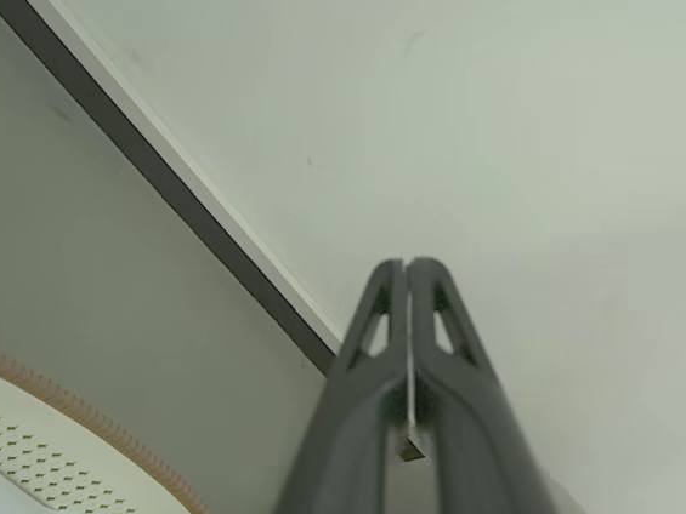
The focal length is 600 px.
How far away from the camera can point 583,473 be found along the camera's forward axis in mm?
1001

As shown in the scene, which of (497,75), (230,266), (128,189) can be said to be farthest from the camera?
(230,266)

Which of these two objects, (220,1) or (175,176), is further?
(175,176)

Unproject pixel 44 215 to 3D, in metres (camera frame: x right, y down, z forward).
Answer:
(-0.303, -0.043, 0.623)

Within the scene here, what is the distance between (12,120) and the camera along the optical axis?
62.4cm

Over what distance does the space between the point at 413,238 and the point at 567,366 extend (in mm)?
316

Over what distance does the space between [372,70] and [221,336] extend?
387 mm

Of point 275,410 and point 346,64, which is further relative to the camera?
point 275,410

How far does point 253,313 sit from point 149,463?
403mm

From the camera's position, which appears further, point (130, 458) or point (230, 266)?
point (230, 266)

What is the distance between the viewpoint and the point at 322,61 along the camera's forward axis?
620 millimetres

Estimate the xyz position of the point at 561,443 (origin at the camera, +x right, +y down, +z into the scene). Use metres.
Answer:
(0.360, 0.308, 0.959)

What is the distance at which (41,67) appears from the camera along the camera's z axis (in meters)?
0.673

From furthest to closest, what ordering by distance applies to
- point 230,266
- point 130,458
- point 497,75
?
point 230,266, point 497,75, point 130,458

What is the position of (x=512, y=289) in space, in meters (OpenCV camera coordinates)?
(0.225, 0.043, 0.771)

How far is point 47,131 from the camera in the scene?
2.157ft

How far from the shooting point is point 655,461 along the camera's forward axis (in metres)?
0.947

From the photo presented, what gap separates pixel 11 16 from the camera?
643mm

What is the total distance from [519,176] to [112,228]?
0.467 m

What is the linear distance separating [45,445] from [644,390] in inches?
30.62

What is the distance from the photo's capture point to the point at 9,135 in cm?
61.7

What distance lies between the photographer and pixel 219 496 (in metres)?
0.693

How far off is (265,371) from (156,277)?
0.207m
